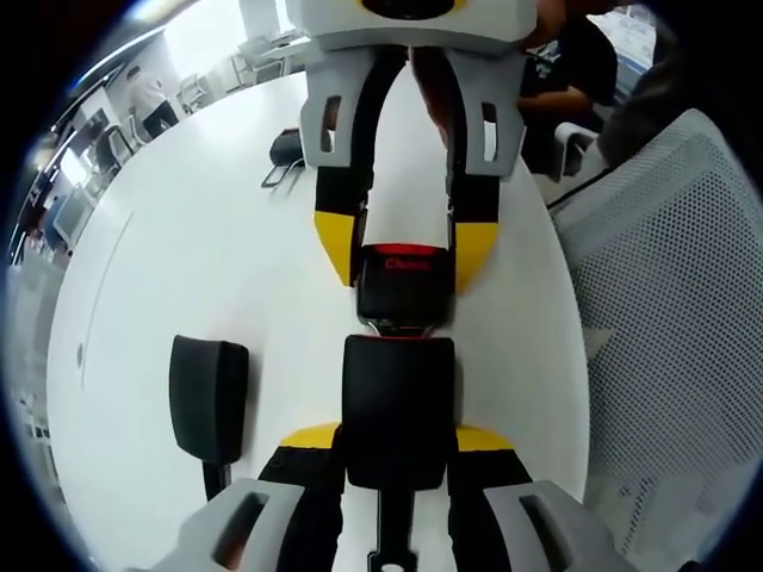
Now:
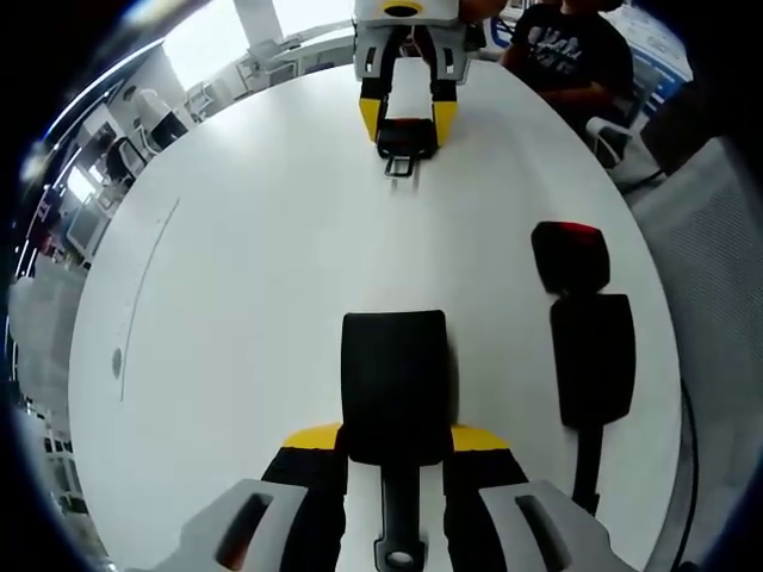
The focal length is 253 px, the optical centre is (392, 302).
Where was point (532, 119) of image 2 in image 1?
hidden
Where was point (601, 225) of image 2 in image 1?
hidden
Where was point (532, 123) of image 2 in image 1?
hidden
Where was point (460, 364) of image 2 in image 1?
[265, 386]
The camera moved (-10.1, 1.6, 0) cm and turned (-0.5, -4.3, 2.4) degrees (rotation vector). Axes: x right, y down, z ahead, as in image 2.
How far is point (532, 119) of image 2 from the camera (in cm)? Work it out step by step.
Match in image 1: hidden, so can't triangulate
Depth ≈ 22.0 cm
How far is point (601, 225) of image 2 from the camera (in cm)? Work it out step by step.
Match in image 1: hidden, so can't triangulate
Depth ≈ 15.6 cm
